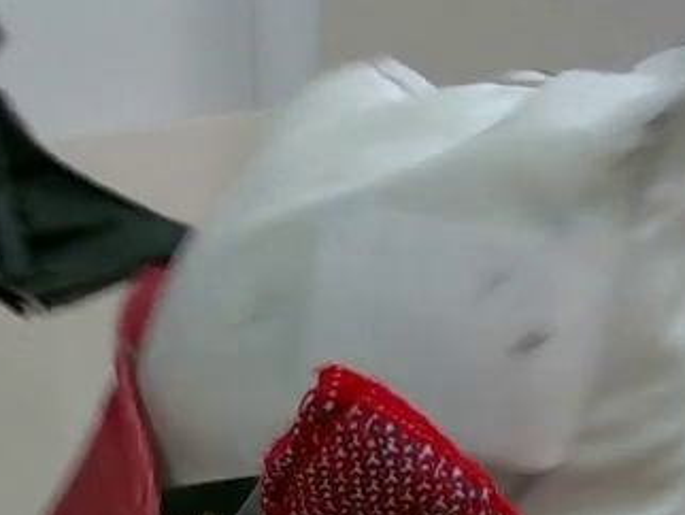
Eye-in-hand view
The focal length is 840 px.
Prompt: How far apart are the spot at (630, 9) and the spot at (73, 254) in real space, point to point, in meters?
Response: Just about 0.55 m.

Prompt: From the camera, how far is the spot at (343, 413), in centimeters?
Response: 9 cm or so.

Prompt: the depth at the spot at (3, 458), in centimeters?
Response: I'd estimate 92 cm.

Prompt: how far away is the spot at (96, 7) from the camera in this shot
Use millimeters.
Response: Somewhere near 897 mm.

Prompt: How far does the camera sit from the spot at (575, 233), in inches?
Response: Approximately 8 in.

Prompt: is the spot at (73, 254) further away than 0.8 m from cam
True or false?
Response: False.

